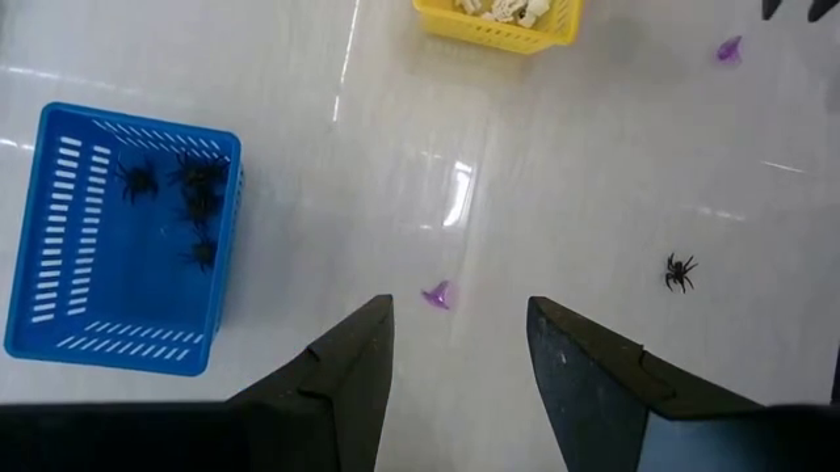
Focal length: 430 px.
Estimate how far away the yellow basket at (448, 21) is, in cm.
30.4
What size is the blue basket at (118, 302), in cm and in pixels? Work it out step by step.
Actual span ≈ 15.0 cm
Edges: (106, 365), (146, 119)
Apparent span = √((146 − 106)² + (365 − 119)²) = 249 px
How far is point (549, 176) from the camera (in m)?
0.345
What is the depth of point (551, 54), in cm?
34.3
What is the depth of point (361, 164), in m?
0.327
